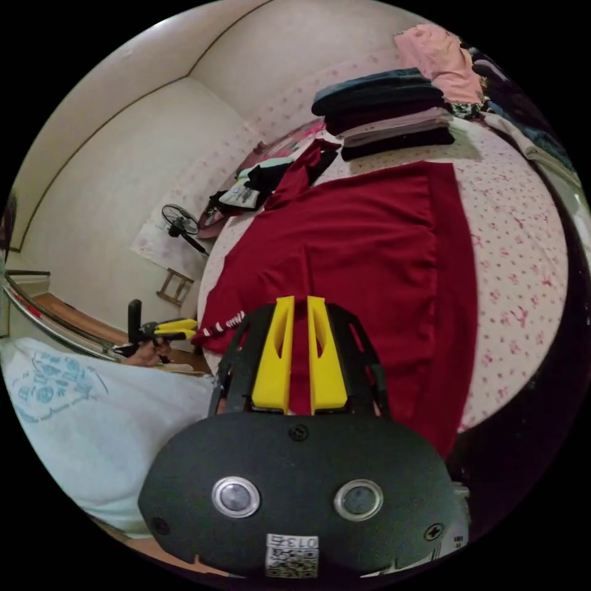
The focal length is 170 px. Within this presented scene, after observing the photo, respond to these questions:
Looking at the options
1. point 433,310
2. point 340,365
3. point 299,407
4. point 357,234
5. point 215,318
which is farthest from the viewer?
point 215,318

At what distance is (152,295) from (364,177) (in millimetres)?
2106

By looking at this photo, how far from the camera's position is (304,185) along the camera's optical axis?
0.465 metres

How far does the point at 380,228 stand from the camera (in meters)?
0.271

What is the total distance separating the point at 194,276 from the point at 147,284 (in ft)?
1.829

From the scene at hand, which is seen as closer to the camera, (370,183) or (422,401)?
(422,401)

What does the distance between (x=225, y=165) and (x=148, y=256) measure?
1.605 meters

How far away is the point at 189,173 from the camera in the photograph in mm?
1575

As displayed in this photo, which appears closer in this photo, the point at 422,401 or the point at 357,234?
the point at 422,401

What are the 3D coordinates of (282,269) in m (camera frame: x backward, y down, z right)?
(-0.390, -0.069, -0.033)

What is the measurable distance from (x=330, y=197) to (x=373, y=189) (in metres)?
0.119

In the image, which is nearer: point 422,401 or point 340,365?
point 340,365

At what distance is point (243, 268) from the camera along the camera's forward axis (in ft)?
1.671

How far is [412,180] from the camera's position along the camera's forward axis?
0.255 meters

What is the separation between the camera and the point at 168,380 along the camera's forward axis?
0.267 meters

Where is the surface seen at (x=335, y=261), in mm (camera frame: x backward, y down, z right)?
(-309, -71, 72)

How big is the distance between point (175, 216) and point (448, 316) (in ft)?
6.453

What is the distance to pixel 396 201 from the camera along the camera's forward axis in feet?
0.882

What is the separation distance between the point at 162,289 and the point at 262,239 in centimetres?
173.1

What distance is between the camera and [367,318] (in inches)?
9.11

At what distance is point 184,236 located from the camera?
143.1 cm

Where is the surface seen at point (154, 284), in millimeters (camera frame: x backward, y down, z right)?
(-1500, -161, -1545)

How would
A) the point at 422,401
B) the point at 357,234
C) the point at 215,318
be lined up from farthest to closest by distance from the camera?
the point at 215,318, the point at 357,234, the point at 422,401
